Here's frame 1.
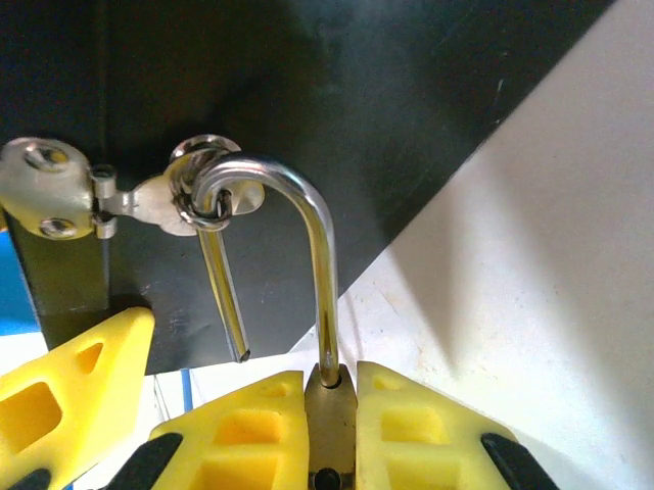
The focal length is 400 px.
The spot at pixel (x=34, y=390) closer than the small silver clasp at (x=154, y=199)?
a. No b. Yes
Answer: a
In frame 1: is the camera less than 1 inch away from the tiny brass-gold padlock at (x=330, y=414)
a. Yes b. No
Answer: b
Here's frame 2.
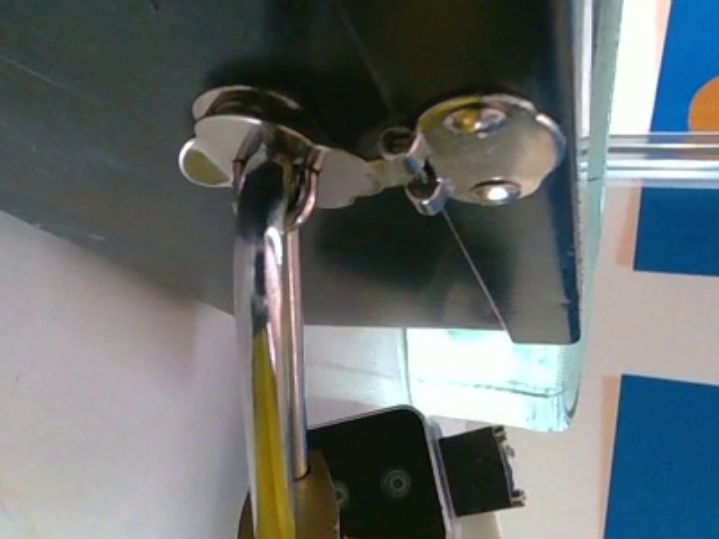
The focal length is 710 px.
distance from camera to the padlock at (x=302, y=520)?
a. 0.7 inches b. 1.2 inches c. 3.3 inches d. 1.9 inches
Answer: c
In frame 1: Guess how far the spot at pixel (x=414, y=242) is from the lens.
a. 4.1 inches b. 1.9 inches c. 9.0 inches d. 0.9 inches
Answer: a
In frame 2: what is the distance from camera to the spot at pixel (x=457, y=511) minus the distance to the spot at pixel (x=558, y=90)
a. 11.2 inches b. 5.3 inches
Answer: b
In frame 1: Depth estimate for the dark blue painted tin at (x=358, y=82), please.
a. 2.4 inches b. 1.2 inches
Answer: a
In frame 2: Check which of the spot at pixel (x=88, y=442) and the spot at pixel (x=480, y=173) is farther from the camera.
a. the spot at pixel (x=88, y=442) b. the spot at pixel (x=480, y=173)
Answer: a
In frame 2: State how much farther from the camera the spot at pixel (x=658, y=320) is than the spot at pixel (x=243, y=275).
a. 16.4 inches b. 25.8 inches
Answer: b
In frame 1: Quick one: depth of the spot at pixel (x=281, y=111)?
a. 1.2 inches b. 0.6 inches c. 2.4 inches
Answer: c
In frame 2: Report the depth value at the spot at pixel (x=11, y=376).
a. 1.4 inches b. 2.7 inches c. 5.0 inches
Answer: c
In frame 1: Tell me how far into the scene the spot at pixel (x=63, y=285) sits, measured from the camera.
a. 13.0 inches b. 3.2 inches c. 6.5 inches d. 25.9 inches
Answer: b
